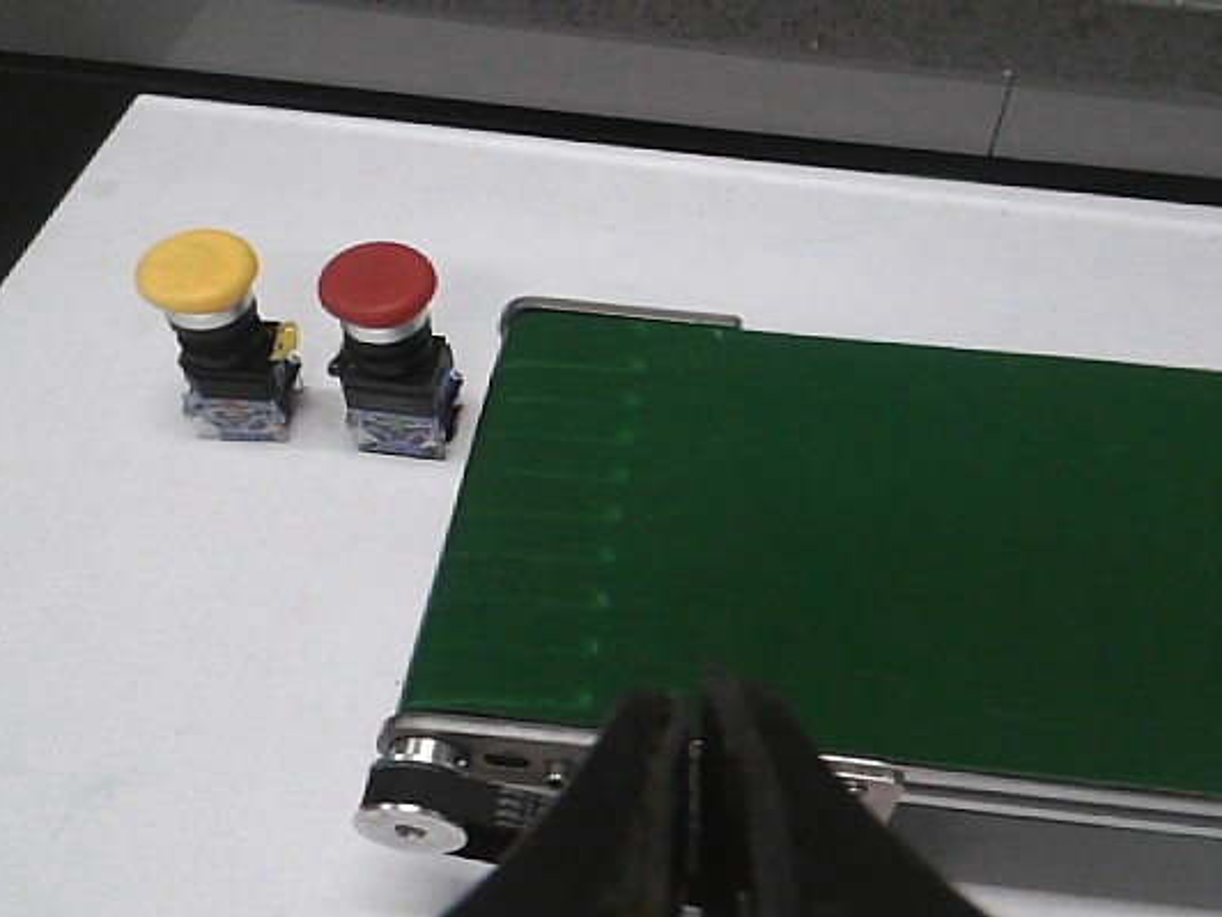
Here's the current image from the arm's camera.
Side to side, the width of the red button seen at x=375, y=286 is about 3.7 cm.
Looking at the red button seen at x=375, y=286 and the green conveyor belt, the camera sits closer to the green conveyor belt.
